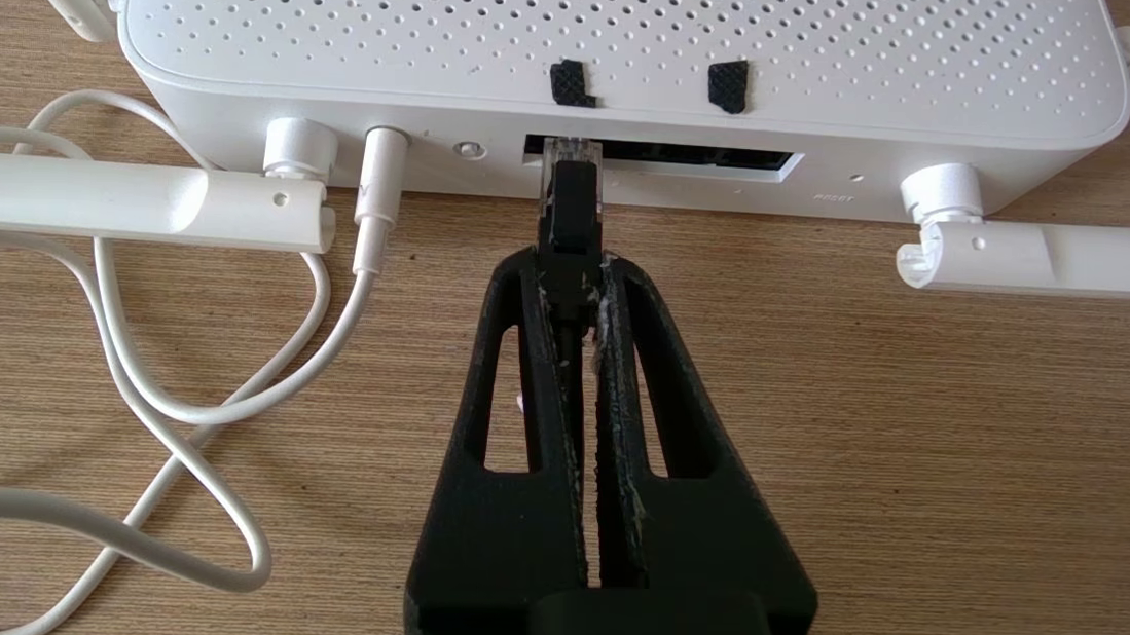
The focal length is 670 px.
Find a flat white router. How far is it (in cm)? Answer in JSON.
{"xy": [613, 27], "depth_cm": 12.9}
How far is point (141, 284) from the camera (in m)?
0.142
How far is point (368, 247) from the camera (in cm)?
12.3
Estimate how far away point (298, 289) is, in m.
0.144
